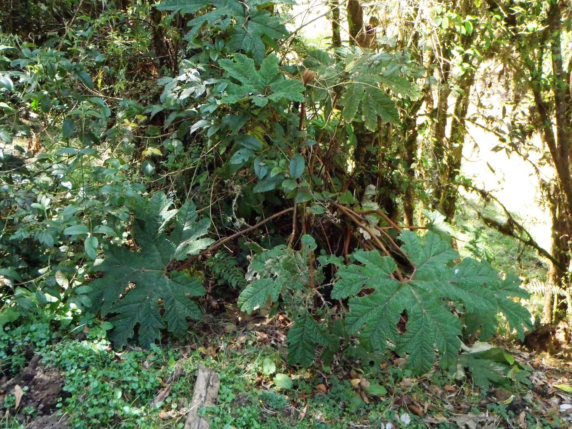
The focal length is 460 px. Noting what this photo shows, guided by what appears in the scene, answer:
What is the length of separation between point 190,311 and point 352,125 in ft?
5.96

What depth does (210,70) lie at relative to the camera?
9.39ft

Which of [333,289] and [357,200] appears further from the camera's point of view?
[357,200]

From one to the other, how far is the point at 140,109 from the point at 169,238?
92cm

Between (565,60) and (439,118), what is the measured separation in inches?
52.6

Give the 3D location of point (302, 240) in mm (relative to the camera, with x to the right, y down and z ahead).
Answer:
(95, 143, 2594)

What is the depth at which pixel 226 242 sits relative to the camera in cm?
318

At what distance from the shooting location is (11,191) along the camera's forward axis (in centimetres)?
259

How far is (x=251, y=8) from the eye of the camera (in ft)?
8.63

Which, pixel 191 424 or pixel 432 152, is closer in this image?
pixel 191 424

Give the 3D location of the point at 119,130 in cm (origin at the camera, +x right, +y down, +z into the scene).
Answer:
(-111, -56, 308)

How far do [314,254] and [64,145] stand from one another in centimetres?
187

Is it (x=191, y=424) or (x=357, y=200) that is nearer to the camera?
(x=191, y=424)

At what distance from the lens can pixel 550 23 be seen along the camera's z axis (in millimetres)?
3783

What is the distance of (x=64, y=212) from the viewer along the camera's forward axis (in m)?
2.39

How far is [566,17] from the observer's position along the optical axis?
3.74 m

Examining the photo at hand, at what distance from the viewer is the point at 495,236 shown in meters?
5.93

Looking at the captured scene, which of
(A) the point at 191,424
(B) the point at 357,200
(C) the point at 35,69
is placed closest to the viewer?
(A) the point at 191,424

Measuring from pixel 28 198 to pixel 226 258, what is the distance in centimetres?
120

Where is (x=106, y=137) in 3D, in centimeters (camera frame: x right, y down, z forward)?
(-125, -54, 322)

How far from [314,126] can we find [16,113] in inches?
72.7

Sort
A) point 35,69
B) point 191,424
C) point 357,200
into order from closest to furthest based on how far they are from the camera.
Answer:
point 191,424, point 35,69, point 357,200

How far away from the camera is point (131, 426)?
7.10 ft
